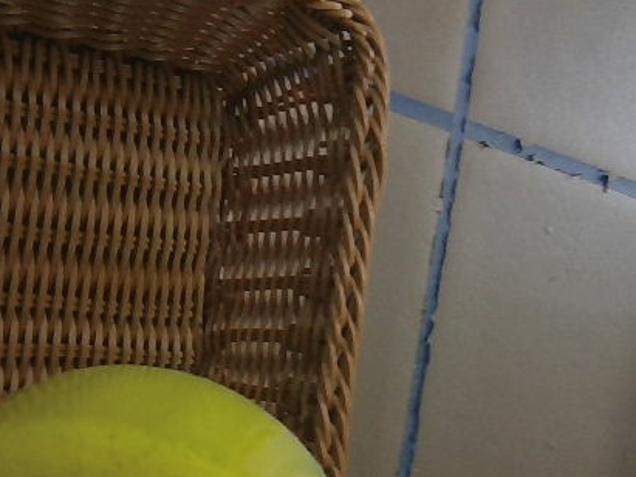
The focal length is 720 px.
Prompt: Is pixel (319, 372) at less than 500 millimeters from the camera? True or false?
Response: True

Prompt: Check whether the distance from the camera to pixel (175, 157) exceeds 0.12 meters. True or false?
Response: True

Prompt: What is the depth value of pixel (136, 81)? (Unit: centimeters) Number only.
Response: 28.2

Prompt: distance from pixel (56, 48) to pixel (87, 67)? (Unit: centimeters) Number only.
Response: 1.3

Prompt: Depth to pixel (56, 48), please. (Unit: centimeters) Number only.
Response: 26.6

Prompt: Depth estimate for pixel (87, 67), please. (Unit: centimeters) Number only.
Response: 27.2

